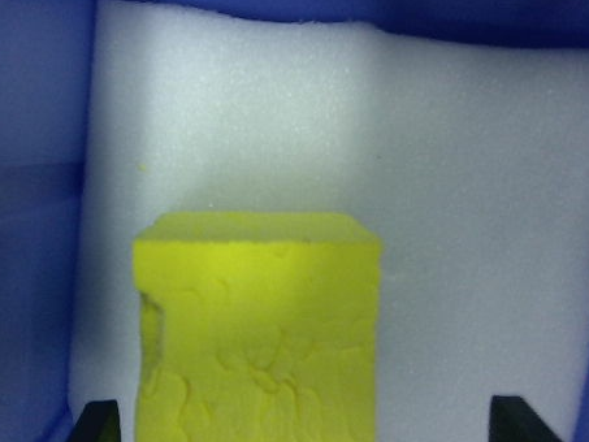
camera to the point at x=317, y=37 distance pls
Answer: About 191 millimeters
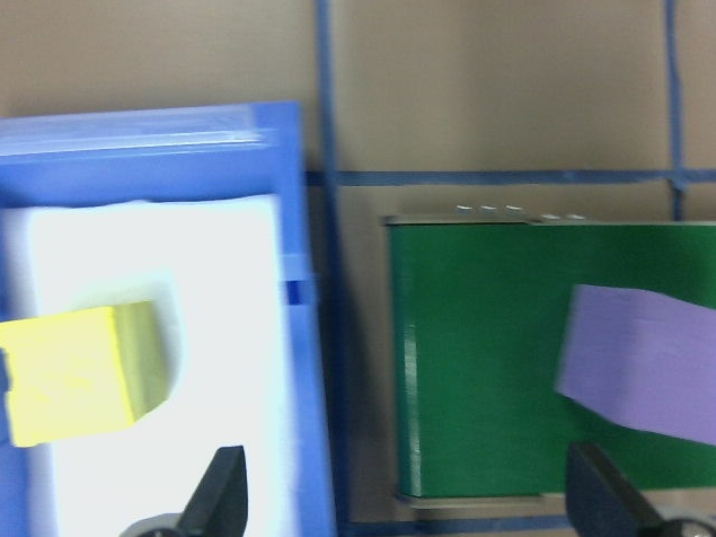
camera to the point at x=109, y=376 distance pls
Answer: About 269 millimeters
